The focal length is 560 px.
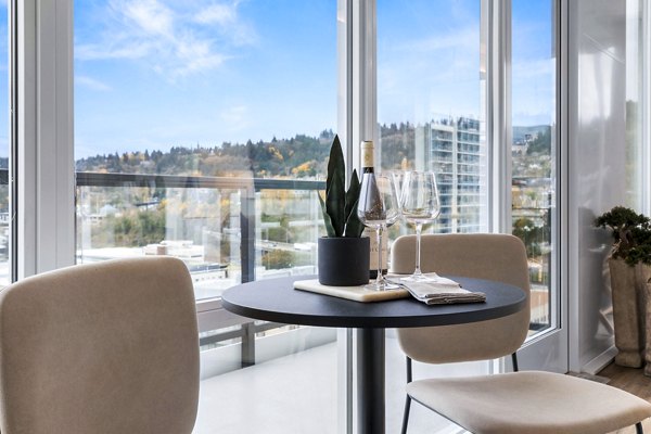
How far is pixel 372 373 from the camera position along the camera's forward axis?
125 cm

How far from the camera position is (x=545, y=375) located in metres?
1.65

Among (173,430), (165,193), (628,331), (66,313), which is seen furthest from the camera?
(628,331)

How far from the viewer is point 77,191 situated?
4.27 ft

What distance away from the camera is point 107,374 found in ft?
3.02

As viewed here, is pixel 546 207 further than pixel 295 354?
Yes

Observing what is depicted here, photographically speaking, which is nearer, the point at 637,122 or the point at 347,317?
the point at 347,317

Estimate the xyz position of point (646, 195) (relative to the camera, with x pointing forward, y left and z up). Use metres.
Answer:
(4.37, -2.49, 0.16)

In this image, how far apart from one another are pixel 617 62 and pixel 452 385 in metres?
2.89

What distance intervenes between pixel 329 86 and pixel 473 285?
0.92 meters

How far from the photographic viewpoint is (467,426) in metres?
1.35

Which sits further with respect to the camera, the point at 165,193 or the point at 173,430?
the point at 165,193

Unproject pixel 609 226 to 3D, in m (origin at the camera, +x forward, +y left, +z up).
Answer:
(3.39, -1.71, -0.06)

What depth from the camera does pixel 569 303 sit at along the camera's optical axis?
319cm

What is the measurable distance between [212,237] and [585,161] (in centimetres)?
245

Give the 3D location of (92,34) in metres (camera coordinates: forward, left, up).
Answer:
(1.33, 0.55, 0.43)

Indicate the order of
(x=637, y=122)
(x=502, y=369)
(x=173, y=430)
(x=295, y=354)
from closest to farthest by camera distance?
(x=173, y=430) < (x=295, y=354) < (x=502, y=369) < (x=637, y=122)

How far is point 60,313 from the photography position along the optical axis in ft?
2.76

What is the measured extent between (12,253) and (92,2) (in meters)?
0.61

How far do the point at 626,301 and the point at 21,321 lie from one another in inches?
130

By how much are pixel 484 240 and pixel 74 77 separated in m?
1.27

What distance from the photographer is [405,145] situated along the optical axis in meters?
2.16

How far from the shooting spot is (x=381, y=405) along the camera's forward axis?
1.26m
